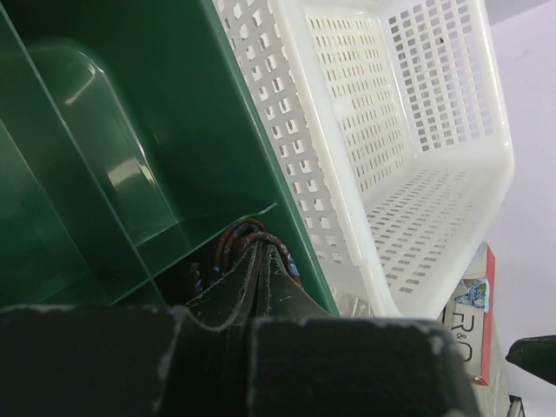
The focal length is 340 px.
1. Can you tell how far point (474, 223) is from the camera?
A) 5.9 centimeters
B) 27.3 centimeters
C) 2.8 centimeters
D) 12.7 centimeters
B)
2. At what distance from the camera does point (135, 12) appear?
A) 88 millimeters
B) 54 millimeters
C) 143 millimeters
C)
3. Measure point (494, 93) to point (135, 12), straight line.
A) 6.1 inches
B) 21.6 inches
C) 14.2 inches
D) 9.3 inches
C)
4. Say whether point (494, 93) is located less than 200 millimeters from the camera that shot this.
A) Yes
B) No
B)
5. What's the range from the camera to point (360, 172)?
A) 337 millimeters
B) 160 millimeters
A)
